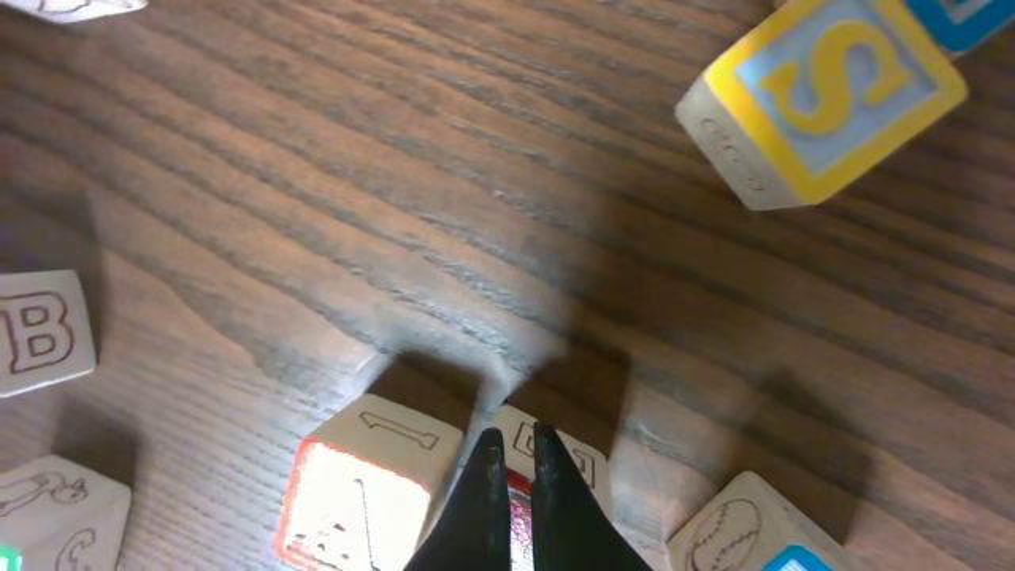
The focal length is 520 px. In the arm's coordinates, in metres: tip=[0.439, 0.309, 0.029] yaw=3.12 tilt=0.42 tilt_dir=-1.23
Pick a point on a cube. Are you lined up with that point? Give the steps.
Cube: pixel (65, 506)
Where the gripper would land: (509, 452)
Gap right in the image ≈ -0.121 m
Gap up in the image ≈ -0.028 m
Image right, in the arm's axes = (cos(yaw), sin(yaw)) = (cos(3.12), sin(3.12)) = (-1.000, 0.022)
Image up, in the arm's axes = (-sin(yaw), cos(yaw)) = (-0.022, -1.000)
Move = gap right · image right + gap up · image up = -0.121 · (-1.000, 0.022) + (-0.028) · (-0.022, -1.000) = (0.122, 0.025) m
Goal = tip + move = (0.439, 0.309) + (0.122, 0.025) = (0.561, 0.334) m
Length of the move = √(0.122² + 0.025²) = 0.125 m
Lined up (within 0.02 m)? 0.125 ≥ 0.02, so no
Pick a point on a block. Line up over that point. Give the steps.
Block: pixel (48, 349)
Where the gripper would land: (509, 452)
Gap right in the image ≈ -0.124 m
Gap up in the image ≈ 0.014 m
Image right, in the arm's axes = (cos(yaw), sin(yaw)) = (cos(3.12), sin(3.12)) = (-1.000, 0.022)
Image up, in the arm's axes = (-sin(yaw), cos(yaw)) = (-0.022, -1.000)
Move = gap right · image right + gap up · image up = -0.124 · (-1.000, 0.022) + 0.014 · (-0.022, -1.000) = (0.124, -0.017) m
Goal = tip + move = (0.439, 0.309) + (0.124, -0.017) = (0.563, 0.292) m
Length of the move = √(0.124² + (-0.017)²) = 0.125 m
Lined up before the move (within 0.02 m)? 0.125 ≥ 0.02, so no
